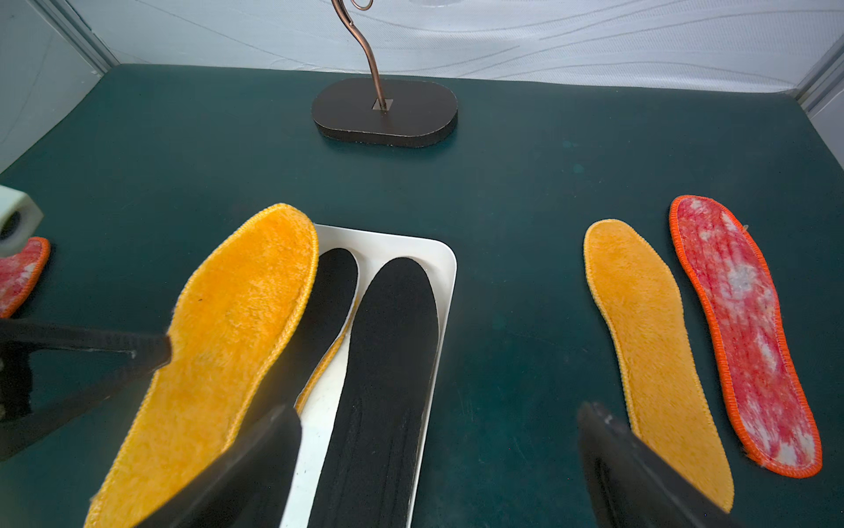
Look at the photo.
The distance from the fingertips to the orange-yellow insole at (634, 288) is 28.1 centimeters.
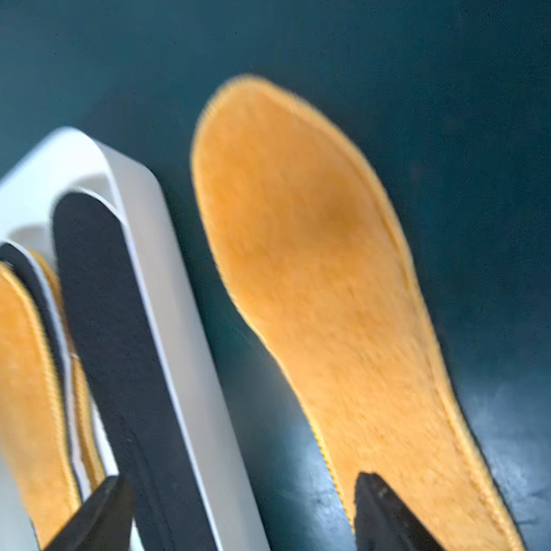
The distance from the fingertips to the orange-yellow insole at (306, 240) is 9.3 centimeters.
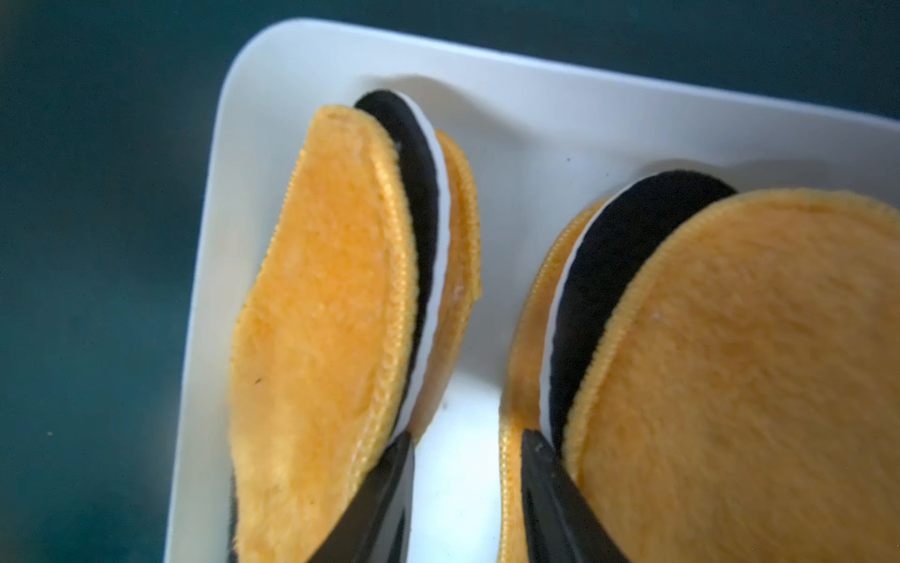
The distance from the fingertips to the white storage box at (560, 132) is 10.2 centimeters.
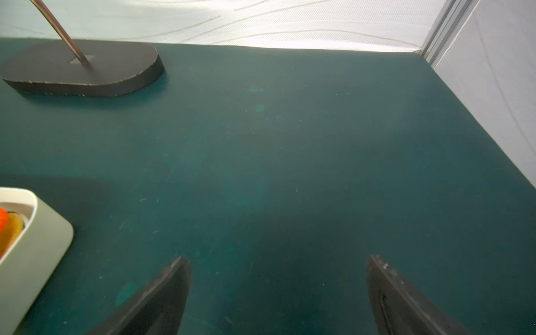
The distance from the fingertips to the white storage box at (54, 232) is 17.8 centimeters.
